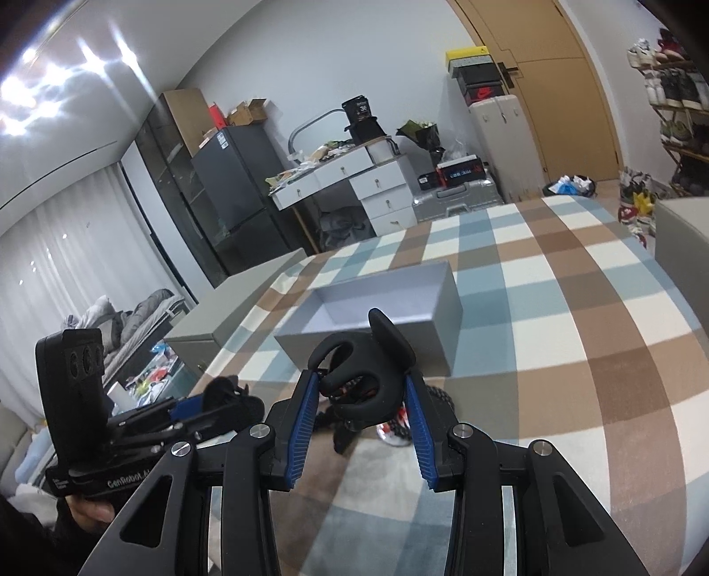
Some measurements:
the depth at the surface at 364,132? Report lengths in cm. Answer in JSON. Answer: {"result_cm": 146.4}
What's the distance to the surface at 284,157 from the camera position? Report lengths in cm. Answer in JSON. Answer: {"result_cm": 208.2}
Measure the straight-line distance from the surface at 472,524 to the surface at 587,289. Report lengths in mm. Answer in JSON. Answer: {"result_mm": 287}
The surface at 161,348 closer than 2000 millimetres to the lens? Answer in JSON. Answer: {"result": true}
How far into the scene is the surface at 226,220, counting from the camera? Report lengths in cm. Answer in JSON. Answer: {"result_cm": 204.5}
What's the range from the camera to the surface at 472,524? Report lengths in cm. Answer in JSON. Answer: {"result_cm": 4.0}
